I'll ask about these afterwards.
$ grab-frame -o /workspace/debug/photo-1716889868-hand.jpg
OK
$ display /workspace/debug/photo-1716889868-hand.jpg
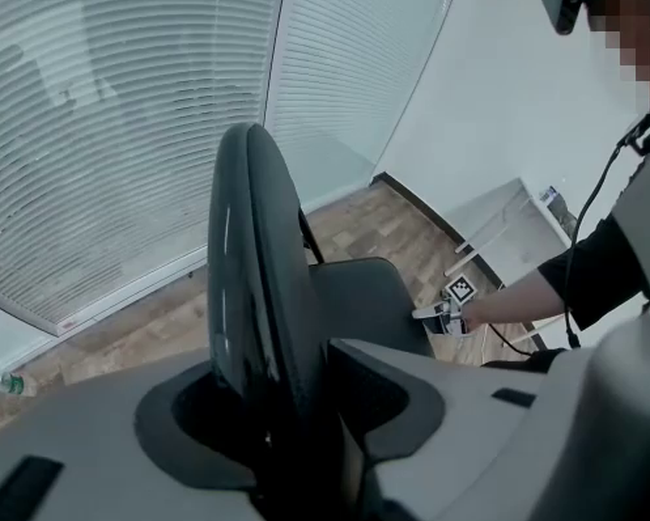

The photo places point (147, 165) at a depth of 36.5 cm.
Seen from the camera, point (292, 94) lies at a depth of 52.6 cm.
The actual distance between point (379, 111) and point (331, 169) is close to 45.0 cm.
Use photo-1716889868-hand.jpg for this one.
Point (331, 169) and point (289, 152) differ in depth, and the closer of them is point (289, 152).
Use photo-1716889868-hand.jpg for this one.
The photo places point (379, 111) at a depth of 97.1 cm.
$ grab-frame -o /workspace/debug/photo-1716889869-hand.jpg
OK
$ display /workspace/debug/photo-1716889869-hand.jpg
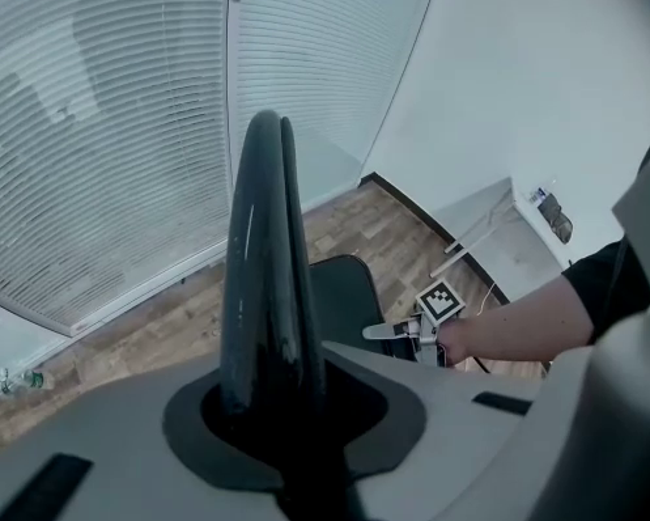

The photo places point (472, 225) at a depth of 151.4 cm.
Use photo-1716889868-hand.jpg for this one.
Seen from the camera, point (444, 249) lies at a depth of 162.9 cm.
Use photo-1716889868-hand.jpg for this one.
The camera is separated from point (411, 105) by 119.1 cm.
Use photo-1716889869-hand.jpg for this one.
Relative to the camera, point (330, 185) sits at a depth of 138.3 cm.
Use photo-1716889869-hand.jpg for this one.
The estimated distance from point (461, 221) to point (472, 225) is 10.5 cm.
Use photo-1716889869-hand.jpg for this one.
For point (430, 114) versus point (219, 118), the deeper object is point (430, 114).
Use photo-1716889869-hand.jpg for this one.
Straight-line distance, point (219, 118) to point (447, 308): 79.5 cm.
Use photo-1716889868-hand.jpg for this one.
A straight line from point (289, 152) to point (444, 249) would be 151.1 cm long.
